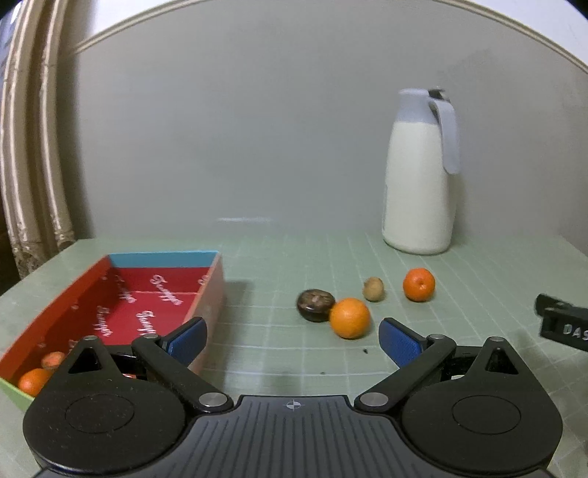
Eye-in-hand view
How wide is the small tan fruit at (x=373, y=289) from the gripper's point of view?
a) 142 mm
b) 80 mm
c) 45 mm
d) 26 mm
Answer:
d
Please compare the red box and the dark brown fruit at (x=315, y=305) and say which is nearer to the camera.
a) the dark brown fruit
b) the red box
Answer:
a
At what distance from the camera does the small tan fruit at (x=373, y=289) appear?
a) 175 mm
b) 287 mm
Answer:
b
